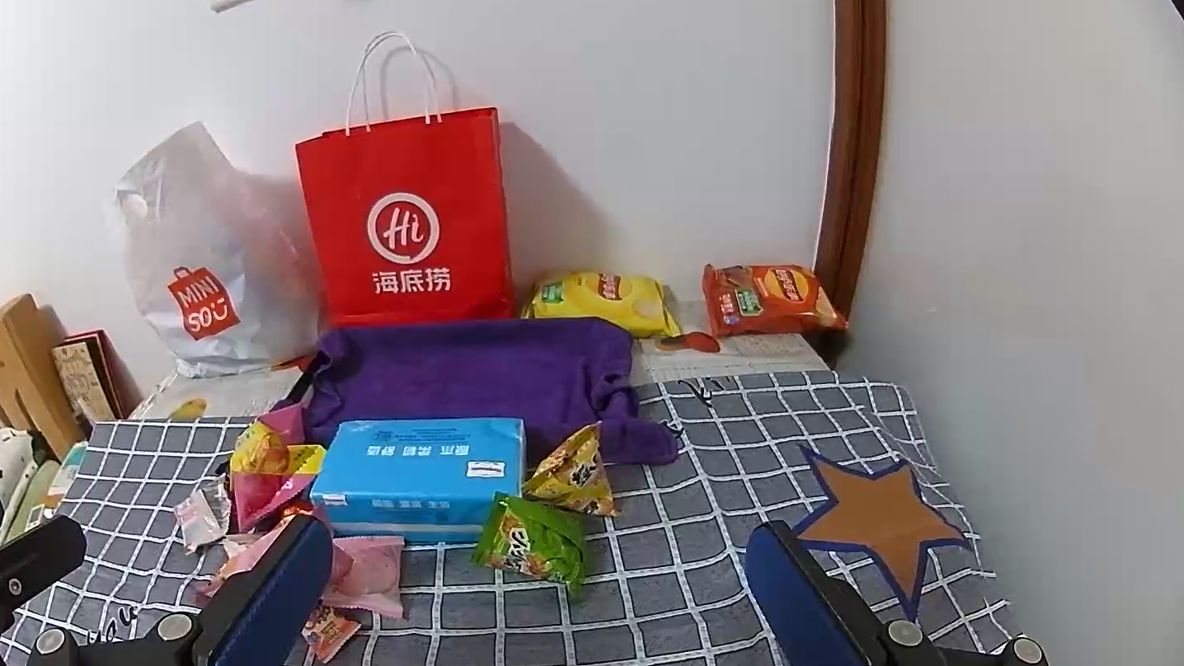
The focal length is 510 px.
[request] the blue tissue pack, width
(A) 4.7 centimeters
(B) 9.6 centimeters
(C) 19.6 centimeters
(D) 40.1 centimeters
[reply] B
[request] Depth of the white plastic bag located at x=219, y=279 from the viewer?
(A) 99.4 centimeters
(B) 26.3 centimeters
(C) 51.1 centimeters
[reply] C
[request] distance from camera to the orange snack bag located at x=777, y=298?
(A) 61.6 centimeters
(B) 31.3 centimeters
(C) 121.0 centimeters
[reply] A
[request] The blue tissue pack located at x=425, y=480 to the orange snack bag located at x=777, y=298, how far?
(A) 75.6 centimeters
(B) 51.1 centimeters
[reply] B
